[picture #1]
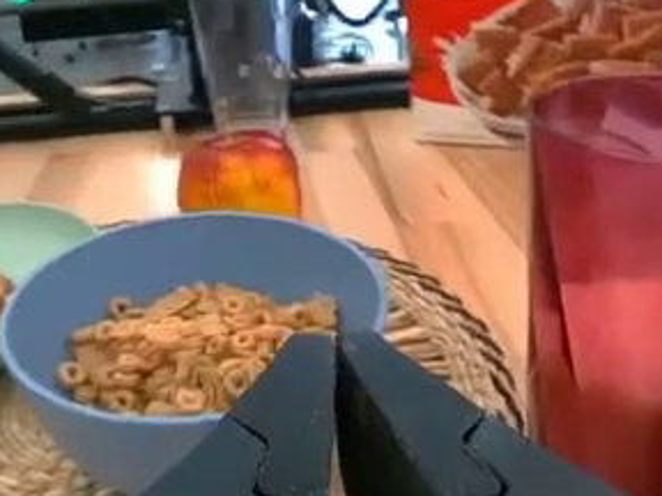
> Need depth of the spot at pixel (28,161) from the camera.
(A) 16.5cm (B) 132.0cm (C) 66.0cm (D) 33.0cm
(C)
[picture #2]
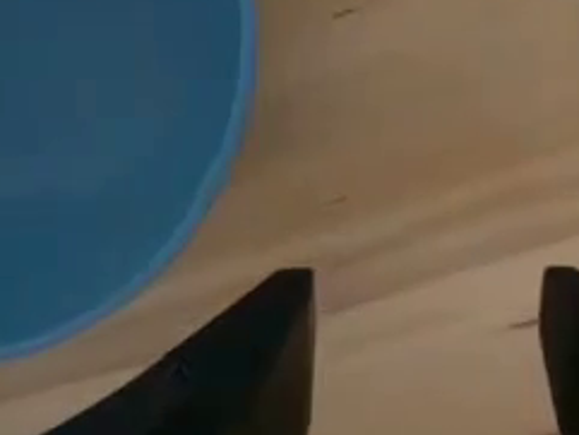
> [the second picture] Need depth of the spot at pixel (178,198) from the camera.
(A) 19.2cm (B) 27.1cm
(A)
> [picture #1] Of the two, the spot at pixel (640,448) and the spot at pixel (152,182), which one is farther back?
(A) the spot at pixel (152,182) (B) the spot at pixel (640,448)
(A)
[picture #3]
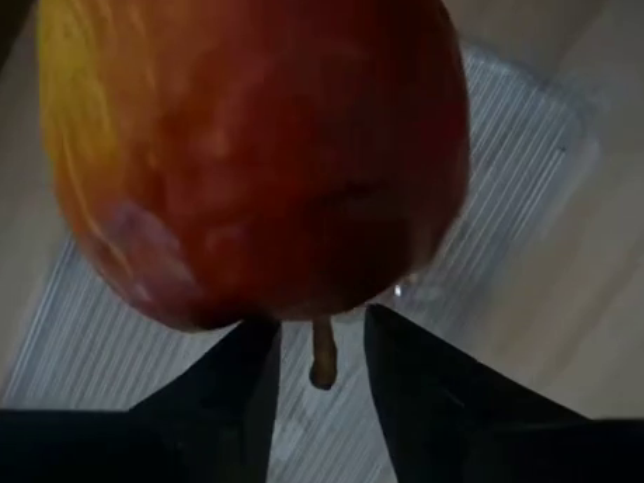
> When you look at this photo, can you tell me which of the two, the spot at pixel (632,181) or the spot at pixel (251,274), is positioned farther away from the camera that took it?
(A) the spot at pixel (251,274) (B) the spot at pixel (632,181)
(B)
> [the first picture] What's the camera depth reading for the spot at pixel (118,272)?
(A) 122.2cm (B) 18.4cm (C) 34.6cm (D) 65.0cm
(C)
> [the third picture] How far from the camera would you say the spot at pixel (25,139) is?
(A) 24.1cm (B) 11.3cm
(B)
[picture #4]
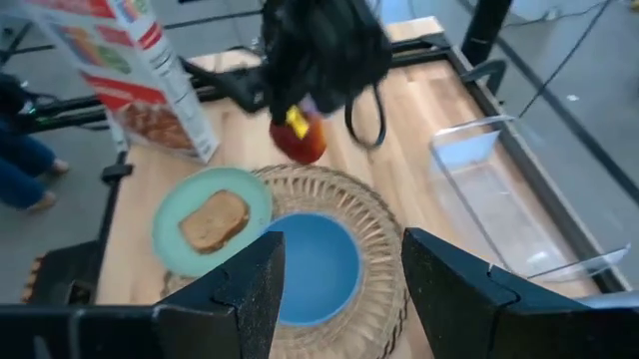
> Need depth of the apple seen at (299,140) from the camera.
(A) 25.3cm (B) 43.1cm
(B)
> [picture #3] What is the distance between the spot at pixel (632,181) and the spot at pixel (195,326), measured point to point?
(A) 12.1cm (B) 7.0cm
(A)
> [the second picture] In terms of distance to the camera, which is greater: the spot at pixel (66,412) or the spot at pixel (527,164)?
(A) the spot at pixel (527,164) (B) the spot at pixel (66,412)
(B)
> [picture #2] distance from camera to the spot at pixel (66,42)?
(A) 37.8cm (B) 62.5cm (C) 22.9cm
(C)
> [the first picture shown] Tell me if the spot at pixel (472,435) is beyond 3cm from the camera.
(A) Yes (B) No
(A)
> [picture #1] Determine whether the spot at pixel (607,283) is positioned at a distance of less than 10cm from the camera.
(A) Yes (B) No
(B)
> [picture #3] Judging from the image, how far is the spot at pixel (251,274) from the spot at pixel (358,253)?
2.2cm.
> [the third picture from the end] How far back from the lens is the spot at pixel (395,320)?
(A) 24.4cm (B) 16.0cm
(A)
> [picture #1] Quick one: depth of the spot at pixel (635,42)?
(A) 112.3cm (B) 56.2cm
(B)
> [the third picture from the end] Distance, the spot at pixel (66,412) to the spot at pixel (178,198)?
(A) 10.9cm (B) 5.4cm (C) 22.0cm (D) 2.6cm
(A)
